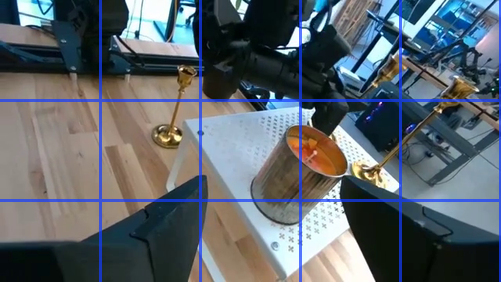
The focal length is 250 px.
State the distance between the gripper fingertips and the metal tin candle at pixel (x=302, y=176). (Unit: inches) 5.5 in
